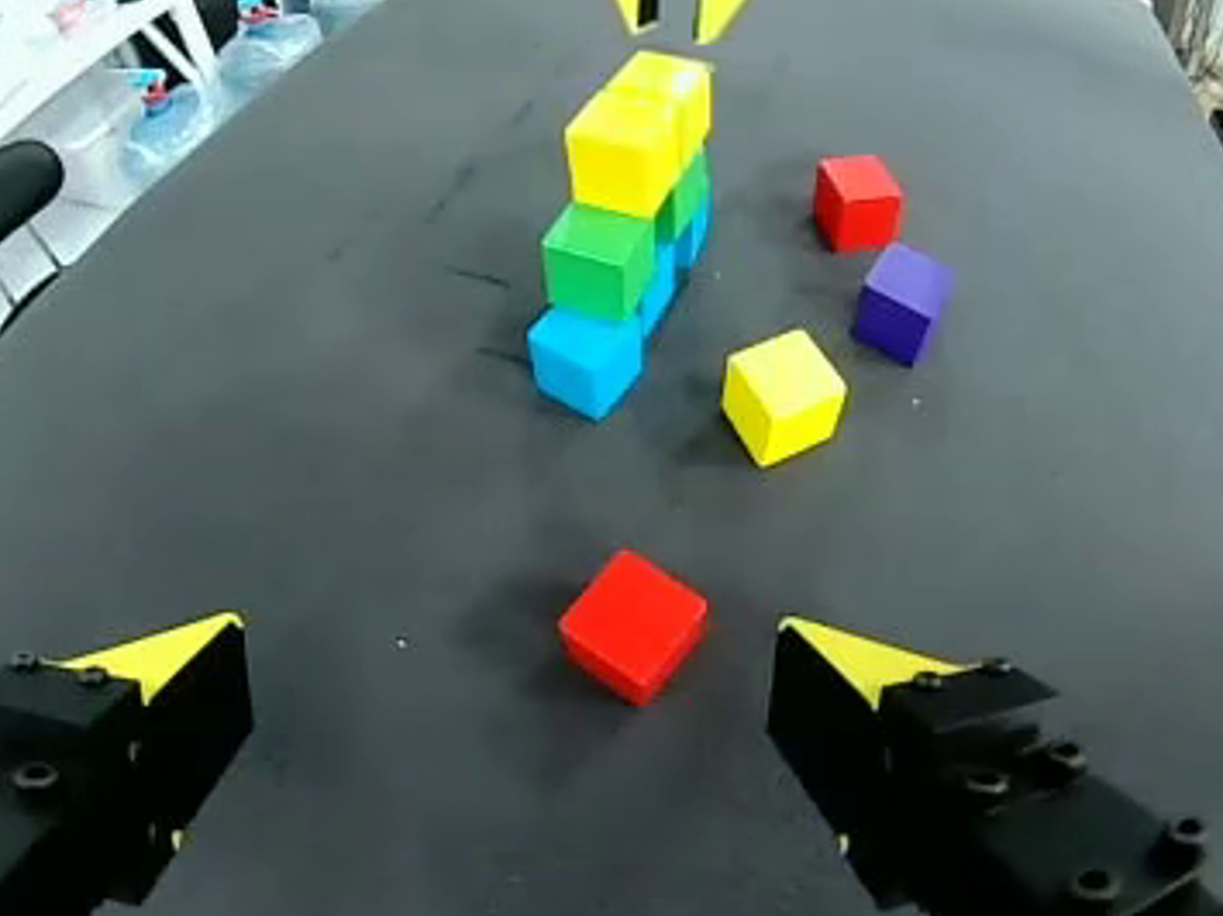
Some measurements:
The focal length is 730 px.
Would a left-to-right scan of this photo reach the purple cube at [904, 294] before the red cube at [635, 621]?
a) no
b) yes
=> a) no
Viewed from the camera, which direction does the purple cube at [904, 294] move if it trades places with the green cube at [597, 253]: right or left?
a) right
b) left
=> b) left
If the arm picks up the yellow cube at [783, 383] and sets it down on the green cube at [597, 253], is its sideways motion in the image rightward?
a) no
b) yes
=> a) no
If you convert top-origin pixel y to y-up coordinates using y' = height - y, which has the larger y', the red cube at [635, 621] or the green cube at [597, 253]?
a) the green cube
b) the red cube
=> a) the green cube
